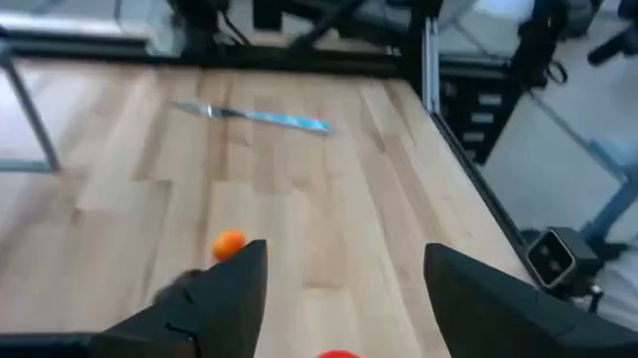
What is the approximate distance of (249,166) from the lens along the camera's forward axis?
0.442 meters

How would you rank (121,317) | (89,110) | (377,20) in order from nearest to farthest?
(121,317) → (89,110) → (377,20)

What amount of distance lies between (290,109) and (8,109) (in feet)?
1.191

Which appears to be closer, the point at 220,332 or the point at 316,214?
the point at 220,332

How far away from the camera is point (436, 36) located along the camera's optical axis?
0.604 metres

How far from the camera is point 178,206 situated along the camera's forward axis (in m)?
0.380

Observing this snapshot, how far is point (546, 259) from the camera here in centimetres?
35.1

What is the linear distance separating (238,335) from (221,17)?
614 mm

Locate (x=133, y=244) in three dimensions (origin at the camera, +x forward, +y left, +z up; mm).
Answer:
(336, 170, -60)

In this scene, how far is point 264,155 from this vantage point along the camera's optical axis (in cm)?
46.3

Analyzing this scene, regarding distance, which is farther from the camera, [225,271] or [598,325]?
[225,271]

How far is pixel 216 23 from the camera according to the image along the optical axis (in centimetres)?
60.1

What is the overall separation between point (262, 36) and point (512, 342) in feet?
2.383

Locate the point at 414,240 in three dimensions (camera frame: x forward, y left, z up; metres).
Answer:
(0.384, -0.098, -0.064)

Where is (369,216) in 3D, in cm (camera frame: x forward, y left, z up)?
(40.3, -5.4, -4.1)

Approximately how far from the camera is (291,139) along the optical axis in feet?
1.631

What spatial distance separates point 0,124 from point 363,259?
1.497 feet

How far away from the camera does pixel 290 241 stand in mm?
363

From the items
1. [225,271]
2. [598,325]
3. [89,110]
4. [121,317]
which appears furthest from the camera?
[89,110]

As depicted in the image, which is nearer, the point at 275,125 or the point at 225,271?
the point at 225,271

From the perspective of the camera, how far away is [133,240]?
1.115 feet

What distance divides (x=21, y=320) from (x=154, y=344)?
0.315m

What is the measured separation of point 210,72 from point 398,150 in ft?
1.084
